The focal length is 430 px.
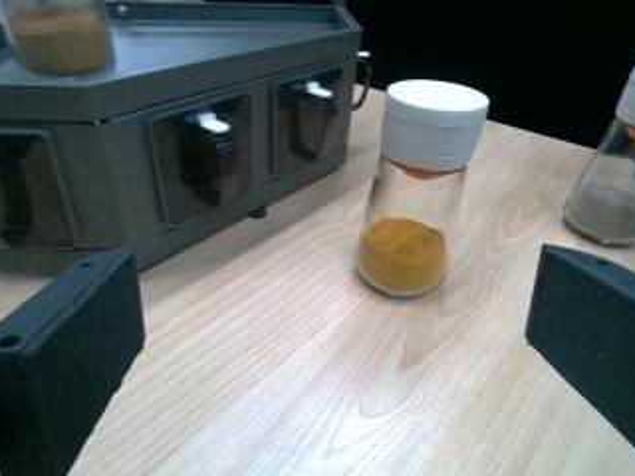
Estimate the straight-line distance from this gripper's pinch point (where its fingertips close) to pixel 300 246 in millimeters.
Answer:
228

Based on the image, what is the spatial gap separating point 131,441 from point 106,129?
17.2 cm

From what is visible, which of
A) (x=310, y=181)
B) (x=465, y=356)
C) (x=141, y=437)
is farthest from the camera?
(x=310, y=181)

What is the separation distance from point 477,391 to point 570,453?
4.8 cm

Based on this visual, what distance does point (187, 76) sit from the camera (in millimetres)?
267

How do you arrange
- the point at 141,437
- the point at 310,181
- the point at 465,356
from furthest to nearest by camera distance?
the point at 310,181
the point at 465,356
the point at 141,437

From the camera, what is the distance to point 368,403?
229 millimetres

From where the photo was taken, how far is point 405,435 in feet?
0.710

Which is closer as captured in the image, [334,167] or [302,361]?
[302,361]

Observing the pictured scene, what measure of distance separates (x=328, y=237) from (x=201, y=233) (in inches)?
4.03

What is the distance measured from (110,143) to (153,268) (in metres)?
0.099

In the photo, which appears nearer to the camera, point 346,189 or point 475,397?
point 475,397

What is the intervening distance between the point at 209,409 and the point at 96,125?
0.172 meters

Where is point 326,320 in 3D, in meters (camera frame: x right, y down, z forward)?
(0.005, 0.053, 0.278)

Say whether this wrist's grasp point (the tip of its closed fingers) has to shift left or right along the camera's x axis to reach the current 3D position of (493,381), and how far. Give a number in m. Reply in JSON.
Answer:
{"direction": "right", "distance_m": 0.096}

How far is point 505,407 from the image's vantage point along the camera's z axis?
0.767ft

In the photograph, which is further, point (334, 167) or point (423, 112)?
point (334, 167)

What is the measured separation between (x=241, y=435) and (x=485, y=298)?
0.624 ft

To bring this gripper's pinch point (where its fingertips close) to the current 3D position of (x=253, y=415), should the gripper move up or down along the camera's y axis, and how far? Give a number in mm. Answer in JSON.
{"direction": "down", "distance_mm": 83}

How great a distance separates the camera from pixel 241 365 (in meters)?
0.242

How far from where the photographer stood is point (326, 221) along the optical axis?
374mm

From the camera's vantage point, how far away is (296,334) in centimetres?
26.5

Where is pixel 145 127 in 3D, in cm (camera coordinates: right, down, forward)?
(-10.8, -6.9, 26.4)

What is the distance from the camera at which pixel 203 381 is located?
23.1cm

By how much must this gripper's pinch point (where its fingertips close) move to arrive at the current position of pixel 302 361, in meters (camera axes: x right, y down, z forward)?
(-0.011, 0.064, 0.134)

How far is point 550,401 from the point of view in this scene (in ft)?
0.784

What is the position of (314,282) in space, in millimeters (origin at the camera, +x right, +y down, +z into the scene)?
(-3, 32, 307)
